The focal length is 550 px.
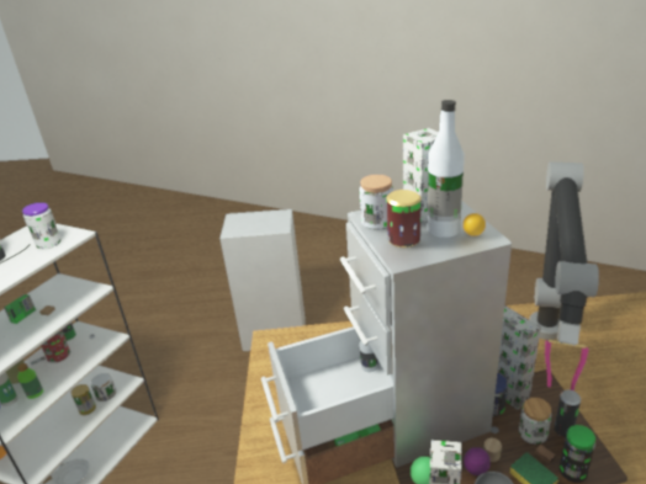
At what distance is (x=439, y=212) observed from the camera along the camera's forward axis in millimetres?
1193

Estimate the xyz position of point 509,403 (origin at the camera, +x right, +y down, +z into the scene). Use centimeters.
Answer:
(54.4, 47.2, 156.0)

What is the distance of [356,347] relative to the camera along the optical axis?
1.54m

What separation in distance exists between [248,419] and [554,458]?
2.781 ft

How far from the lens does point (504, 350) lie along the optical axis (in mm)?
1496

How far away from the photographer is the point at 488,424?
1.47m

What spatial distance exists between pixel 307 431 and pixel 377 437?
20.1cm

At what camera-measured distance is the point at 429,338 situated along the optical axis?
1.24 m

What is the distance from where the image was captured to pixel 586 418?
1.49m

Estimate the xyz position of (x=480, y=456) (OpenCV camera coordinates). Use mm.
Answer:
(394, 539, 1354)

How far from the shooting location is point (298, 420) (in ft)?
4.16

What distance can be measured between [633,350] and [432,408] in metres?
0.81

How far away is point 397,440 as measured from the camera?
1379 mm

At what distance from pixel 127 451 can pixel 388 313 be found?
1891 mm

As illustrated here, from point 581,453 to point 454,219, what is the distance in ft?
2.14

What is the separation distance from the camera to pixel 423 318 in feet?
3.94

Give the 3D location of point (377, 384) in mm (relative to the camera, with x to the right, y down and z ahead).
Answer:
(148, 379, 1461)
